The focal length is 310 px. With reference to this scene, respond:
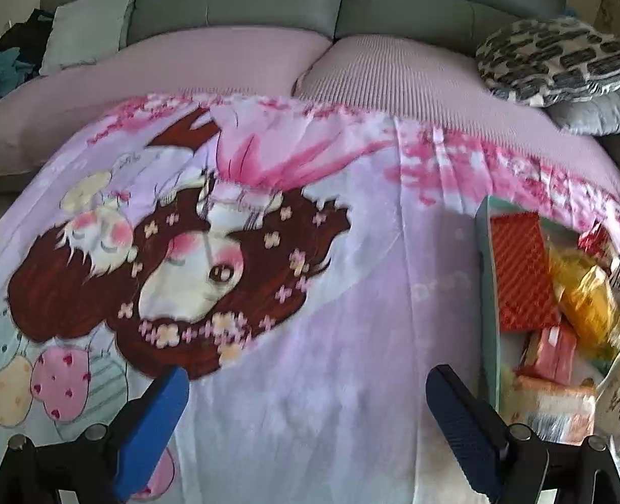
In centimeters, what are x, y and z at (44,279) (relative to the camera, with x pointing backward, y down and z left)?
(-20.2, 1.8, 23.8)

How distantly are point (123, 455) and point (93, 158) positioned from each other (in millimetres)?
372

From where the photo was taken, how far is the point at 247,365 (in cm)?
18.4

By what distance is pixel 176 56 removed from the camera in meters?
0.579

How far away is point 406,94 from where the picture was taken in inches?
17.65

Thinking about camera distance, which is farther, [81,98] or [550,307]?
[81,98]

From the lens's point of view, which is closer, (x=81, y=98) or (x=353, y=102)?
(x=353, y=102)

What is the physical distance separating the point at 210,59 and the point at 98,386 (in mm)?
644

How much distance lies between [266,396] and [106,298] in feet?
0.484

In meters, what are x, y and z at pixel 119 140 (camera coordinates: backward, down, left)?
(-0.329, -0.151, 0.244)

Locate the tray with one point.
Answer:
[488,298]

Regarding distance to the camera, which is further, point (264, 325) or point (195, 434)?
point (264, 325)

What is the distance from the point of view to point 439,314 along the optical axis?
0.690 ft

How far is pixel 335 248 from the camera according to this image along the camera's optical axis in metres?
0.243

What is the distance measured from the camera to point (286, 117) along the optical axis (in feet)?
1.206

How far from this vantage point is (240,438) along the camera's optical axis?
155mm

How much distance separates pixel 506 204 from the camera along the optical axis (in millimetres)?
253

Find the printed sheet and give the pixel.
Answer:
(357, 314)

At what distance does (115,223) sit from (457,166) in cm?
36.5
